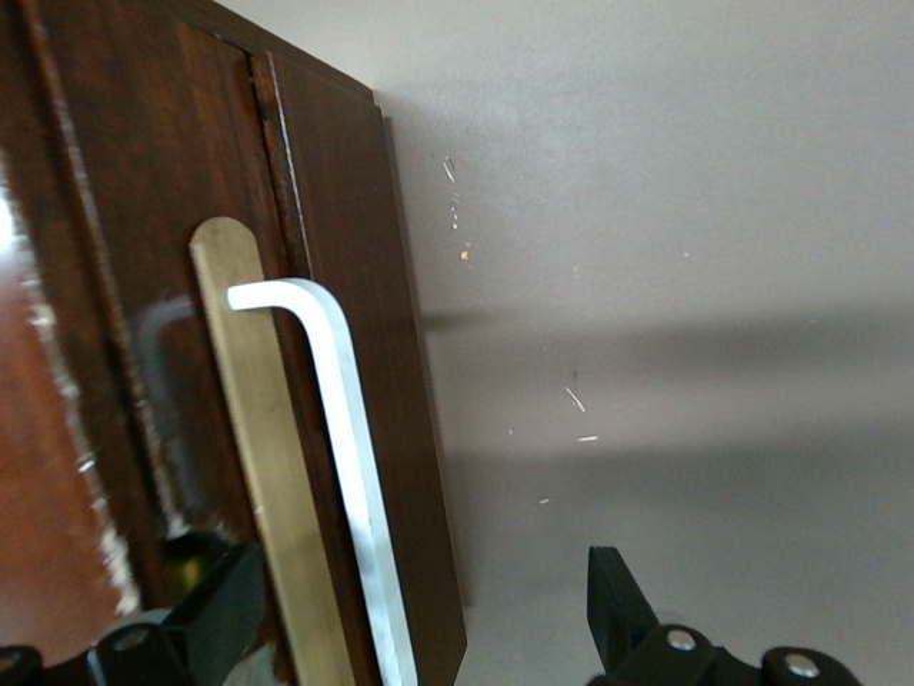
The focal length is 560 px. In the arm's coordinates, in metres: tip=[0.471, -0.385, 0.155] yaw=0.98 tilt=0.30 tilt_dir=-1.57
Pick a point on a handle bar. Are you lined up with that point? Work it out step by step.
Handle bar: pixel (350, 473)
Where the gripper would land: (514, 386)
Error right in the picture ≈ -0.025 m
Error up in the picture ≈ 0.022 m (measured parallel to the ground, though from here the point appears below the landing spot)
Picture right, in the arm's axes = (cos(yaw), sin(yaw)) = (cos(0.98), sin(0.98)) = (0.557, 0.830)
Picture up, in the arm's axes = (-sin(yaw), cos(yaw)) = (-0.830, 0.557)
Move = error right × picture right + error up × picture up = -0.025 × (0.557, 0.830) + 0.022 × (-0.830, 0.557) = (-0.032, -0.008) m
New position = tip + move = (0.471, -0.385) + (-0.032, -0.008) = (0.439, -0.393) m
Distance to move = √((-0.032)² + (-0.008)²) = 0.033 m
Lined up (within 0.02 m)? 0.033 ≥ 0.02, so no
